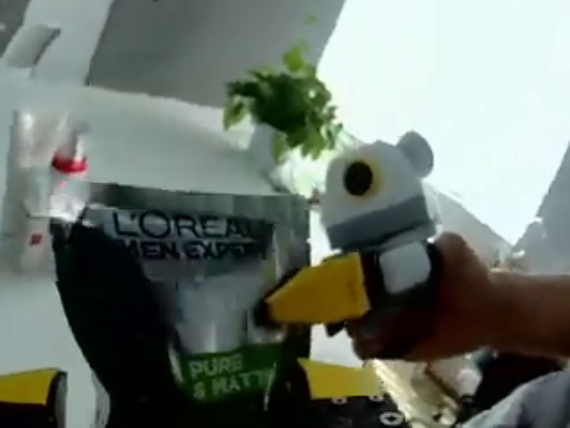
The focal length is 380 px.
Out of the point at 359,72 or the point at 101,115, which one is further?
the point at 359,72

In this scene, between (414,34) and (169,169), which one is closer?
(169,169)

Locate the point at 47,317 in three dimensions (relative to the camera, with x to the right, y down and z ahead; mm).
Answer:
(-229, 109, 315)

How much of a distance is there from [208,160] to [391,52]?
6.533 ft

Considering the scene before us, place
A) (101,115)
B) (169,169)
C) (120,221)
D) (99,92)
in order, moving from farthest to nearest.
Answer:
1. (99,92)
2. (101,115)
3. (169,169)
4. (120,221)

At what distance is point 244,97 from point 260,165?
0.724ft

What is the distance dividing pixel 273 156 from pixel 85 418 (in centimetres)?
93.6

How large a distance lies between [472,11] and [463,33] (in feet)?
0.59

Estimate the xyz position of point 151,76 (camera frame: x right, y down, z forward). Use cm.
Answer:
(-116.7, -125.9, 313.4)

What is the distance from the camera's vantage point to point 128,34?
315.9cm

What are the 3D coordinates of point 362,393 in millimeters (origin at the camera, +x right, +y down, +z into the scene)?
(24, 49, 97)

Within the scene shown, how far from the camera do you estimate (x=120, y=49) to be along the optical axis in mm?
3219

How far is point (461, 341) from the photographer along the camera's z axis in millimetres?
237

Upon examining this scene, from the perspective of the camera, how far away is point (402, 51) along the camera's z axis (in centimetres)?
240.4

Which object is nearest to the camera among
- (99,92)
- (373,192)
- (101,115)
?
(373,192)

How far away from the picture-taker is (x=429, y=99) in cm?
236.8

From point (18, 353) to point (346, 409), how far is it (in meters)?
0.31

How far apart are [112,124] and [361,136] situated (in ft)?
6.61

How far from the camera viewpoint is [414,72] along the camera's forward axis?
7.824 feet

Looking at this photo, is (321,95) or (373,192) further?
(321,95)

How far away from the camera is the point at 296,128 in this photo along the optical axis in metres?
1.14

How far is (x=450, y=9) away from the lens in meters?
2.19

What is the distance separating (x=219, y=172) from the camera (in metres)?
0.95
